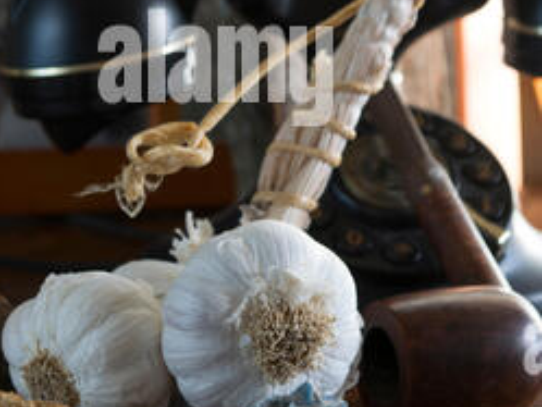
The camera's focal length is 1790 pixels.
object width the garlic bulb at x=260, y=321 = 5.6 cm
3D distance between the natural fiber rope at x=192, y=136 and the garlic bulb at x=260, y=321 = 7.8 cm
